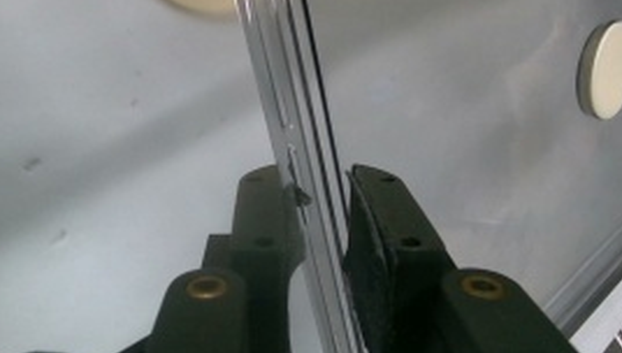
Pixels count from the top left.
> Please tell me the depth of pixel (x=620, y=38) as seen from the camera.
That's 27.1 centimetres.
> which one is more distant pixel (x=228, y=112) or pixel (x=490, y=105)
I think pixel (x=490, y=105).
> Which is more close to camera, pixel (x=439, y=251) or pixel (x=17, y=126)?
Pixel (x=439, y=251) is closer to the camera.
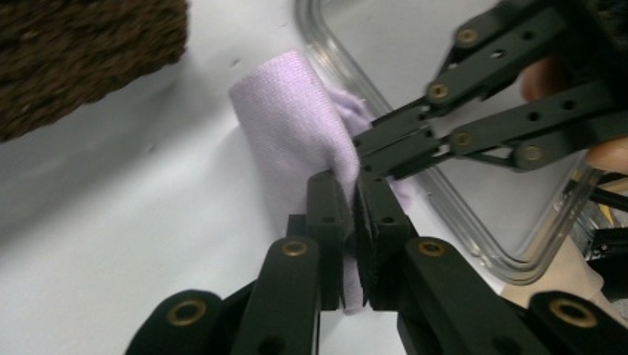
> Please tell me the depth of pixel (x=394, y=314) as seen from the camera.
That's 14.4 centimetres.
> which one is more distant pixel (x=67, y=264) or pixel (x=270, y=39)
I think pixel (x=270, y=39).
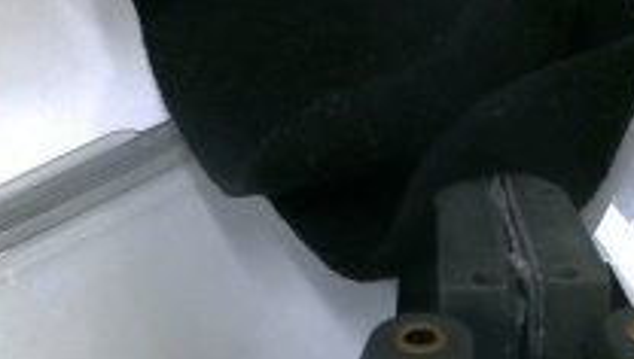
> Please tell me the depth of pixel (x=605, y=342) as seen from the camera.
That's 6.1 centimetres.
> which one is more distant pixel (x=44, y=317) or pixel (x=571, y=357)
I think pixel (x=44, y=317).
